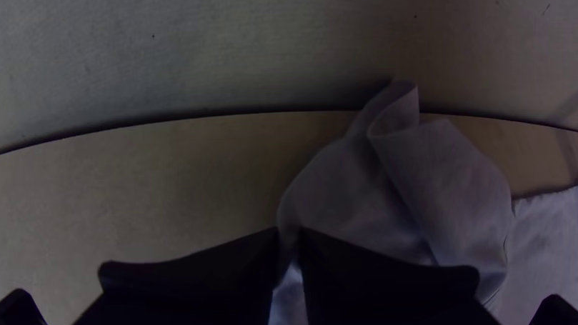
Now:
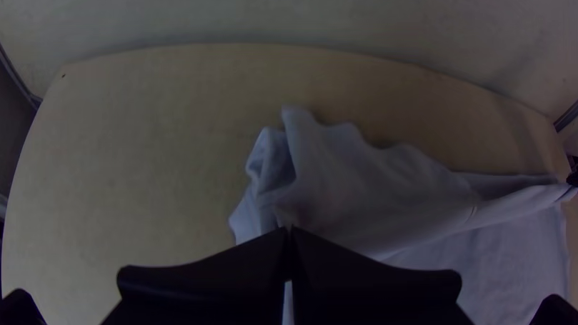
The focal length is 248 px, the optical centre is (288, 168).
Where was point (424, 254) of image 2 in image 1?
out of view
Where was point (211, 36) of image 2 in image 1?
[82, 106]
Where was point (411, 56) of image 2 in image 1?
[464, 88]
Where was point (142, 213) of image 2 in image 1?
out of view
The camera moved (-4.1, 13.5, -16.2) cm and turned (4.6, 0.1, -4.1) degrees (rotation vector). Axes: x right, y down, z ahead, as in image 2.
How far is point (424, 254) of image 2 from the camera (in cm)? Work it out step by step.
Match in image 1: out of view, so can't triangulate
Depth ≈ 18.7 cm
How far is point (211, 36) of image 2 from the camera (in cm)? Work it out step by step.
Match in image 1: (82, 106)
Lens distortion: too large to triangulate
Depth ≈ 29.4 cm
